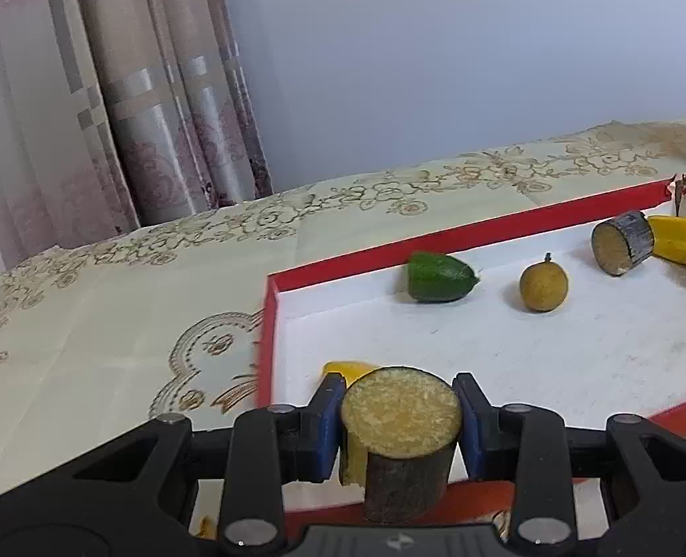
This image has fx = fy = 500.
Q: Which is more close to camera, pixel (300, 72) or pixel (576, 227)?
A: Closer: pixel (576, 227)
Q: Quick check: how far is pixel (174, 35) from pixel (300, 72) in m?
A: Around 0.352 m.
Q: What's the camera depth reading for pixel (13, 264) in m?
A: Its depth is about 0.780 m.
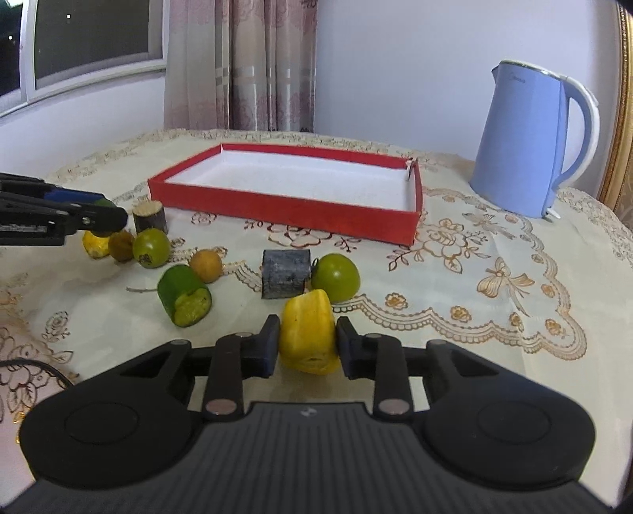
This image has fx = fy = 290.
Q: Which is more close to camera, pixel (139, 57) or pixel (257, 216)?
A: Closer: pixel (257, 216)
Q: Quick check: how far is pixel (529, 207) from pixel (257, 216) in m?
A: Around 0.394 m.
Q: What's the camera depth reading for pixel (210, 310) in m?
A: Its depth is about 0.203 m.
